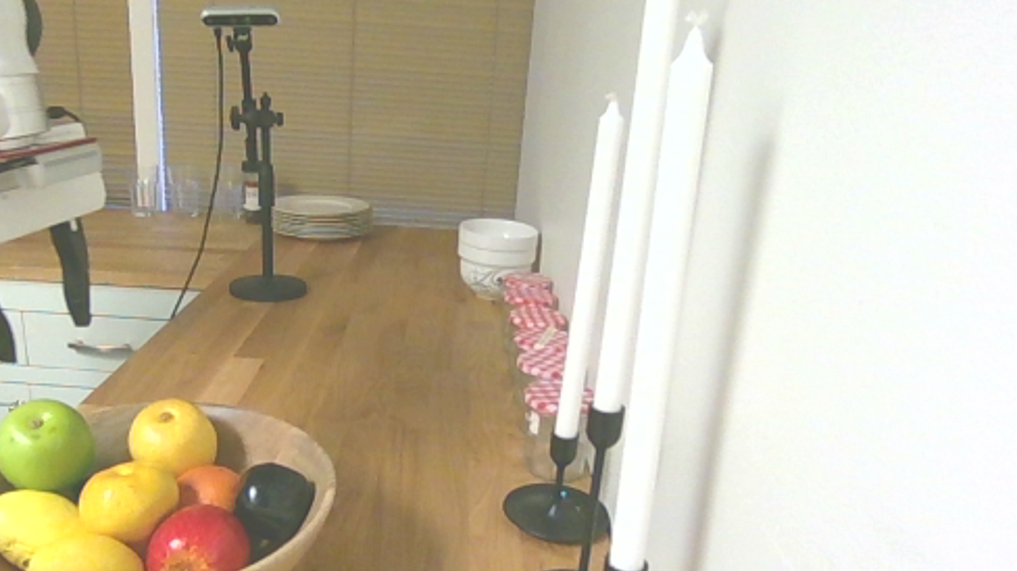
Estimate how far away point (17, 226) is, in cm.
65.8
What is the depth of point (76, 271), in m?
0.73
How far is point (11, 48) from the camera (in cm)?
61.8
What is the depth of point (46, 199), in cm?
68.6
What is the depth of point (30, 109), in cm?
63.3
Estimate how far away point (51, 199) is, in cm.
69.0
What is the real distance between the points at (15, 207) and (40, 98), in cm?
8.9
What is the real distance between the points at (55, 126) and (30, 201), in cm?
8.3
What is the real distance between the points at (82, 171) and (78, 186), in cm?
1.5
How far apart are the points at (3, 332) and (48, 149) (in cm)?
15.9
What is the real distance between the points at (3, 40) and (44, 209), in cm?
13.7
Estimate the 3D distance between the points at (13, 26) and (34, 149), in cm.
9.3
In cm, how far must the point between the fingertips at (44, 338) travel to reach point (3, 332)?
5.7
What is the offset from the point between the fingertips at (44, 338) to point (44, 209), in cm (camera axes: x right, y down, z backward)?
1.2, -10.9, 2.9
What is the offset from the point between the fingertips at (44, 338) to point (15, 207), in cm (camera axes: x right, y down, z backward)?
0.1, -10.7, 5.7
